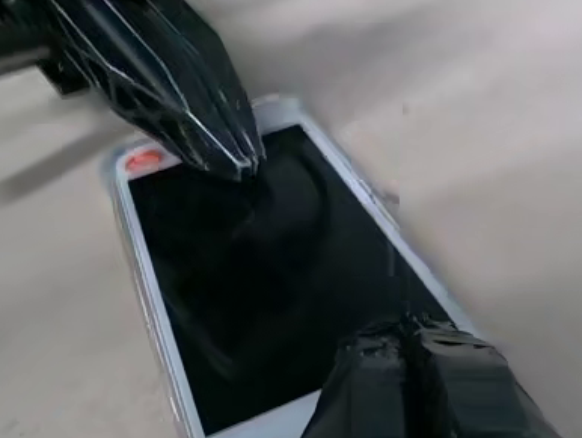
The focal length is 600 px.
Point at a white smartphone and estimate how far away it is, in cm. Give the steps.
Position in the image: (246, 240)
Edges: (157, 351), (373, 192)
Apparent span = sqrt((373 - 157)^2 + (351 - 192)^2) = 268 px
True span: about 6.0 cm
Distance from the camera = focal length * true span / apparent span = 600 * 6.0 / 268 = 13.4 cm
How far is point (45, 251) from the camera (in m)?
0.140
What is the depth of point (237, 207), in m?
0.138
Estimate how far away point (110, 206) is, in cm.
14.5
